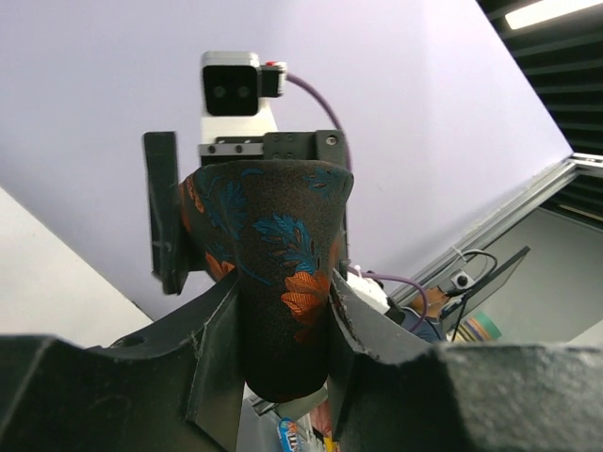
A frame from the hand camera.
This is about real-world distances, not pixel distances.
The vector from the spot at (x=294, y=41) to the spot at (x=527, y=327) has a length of 279 centimeters.
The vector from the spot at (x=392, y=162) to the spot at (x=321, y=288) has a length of 73 centimeters.
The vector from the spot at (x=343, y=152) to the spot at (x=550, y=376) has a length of 25 centimeters.
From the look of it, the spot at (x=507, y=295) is 295 centimeters from the camera.
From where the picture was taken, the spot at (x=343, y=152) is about 27 centimeters away.
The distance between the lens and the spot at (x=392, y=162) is 80 centimeters.
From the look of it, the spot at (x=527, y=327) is 267 centimeters from the camera.
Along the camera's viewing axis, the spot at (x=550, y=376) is 3 centimeters out.
